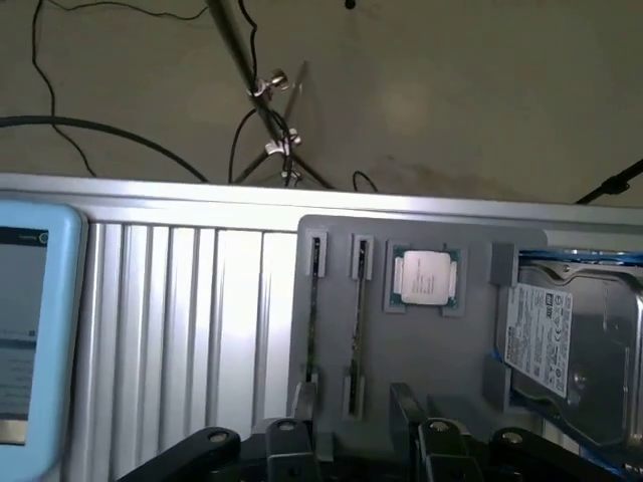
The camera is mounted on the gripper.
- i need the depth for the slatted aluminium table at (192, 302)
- About 13.1 inches
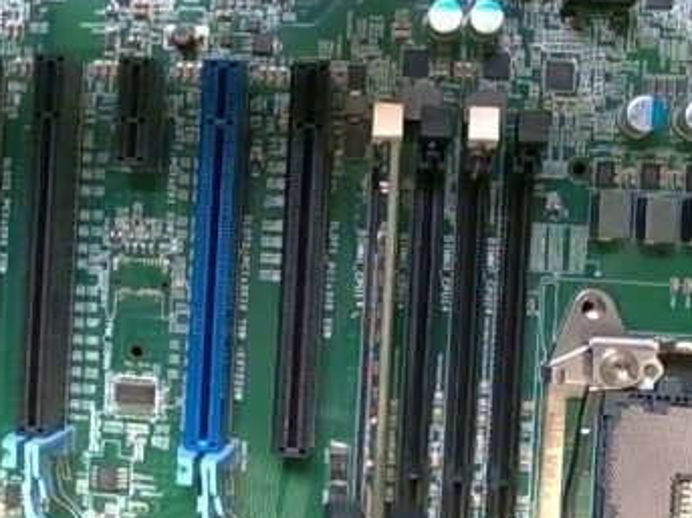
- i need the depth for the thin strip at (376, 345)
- About 7.4 inches
